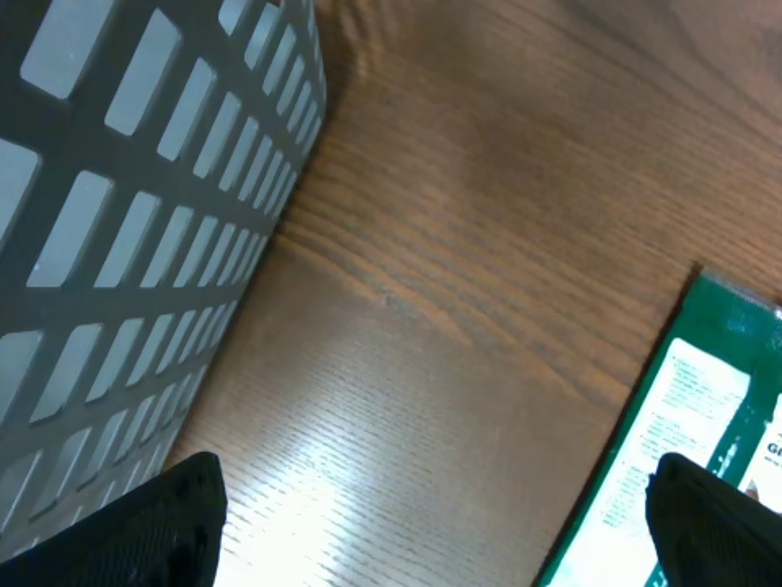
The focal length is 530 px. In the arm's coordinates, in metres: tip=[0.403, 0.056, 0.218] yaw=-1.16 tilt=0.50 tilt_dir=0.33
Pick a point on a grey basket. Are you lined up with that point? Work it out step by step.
Grey basket: pixel (118, 114)
Where the gripper would land: (418, 365)
Gap right in the picture ~ -0.065 m
Gap up in the picture ~ 0.071 m
Picture right, in the arm's axes = (cos(yaw), sin(yaw)) = (cos(-1.16), sin(-1.16)) = (0.399, -0.917)
Picture up, in the arm's axes = (-sin(yaw), cos(yaw)) = (0.917, 0.399)
Move = gap right * picture right + gap up * picture up = -0.065 * (0.399, -0.917) + 0.071 * (0.917, 0.399) = (0.039, 0.088) m
New position = tip + move = (0.403, 0.056) + (0.039, 0.088) = (0.442, 0.144) m
Length of the move = sqrt(0.039**2 + 0.088**2) = 0.096 m
Lined up (within 0.02 m)? 0.096 >= 0.02, so no
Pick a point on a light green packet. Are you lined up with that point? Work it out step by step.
Light green packet: pixel (763, 400)
Where the gripper would land: (418, 365)
Gap right in the picture ~ 0.206 m
Gap up in the picture ~ -0.018 m
Picture right, in the arm's axes = (cos(yaw), sin(yaw)) = (cos(-1.16), sin(-1.16)) = (0.399, -0.917)
Picture up, in the arm's axes = (-sin(yaw), cos(yaw)) = (0.917, 0.399)
Move = gap right * picture right + gap up * picture up = 0.206 * (0.399, -0.917) + (-0.018) * (0.917, 0.399) = (0.066, -0.196) m
New position = tip + move = (0.403, 0.056) + (0.066, -0.196) = (0.469, -0.140) m
Length of the move = sqrt(0.066**2 + (-0.196)**2) = 0.207 m
Lined up (within 0.02 m)? 0.207 >= 0.02, so no
